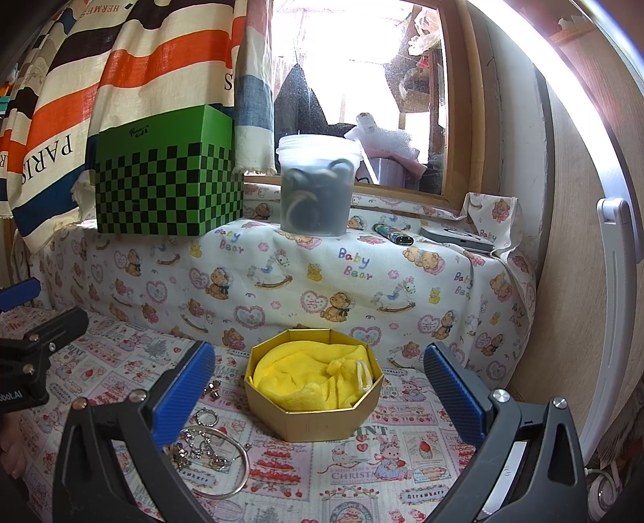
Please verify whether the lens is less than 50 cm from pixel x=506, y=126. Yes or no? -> Yes
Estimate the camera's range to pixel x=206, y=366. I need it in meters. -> The range from the camera to pixel x=206, y=366 is 0.098 m.
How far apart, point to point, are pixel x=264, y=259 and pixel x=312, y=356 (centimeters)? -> In the real scene, pixel x=264, y=259 and pixel x=312, y=356 are separated by 11.1 cm, point to point.
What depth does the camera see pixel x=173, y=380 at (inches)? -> Pixel x=173, y=380 has a depth from the camera of 2.9 in.
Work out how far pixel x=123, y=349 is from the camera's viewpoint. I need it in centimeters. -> From the viewpoint of this photo, pixel x=123, y=349 is 22.1 cm away.
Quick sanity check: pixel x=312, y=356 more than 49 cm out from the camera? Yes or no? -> No
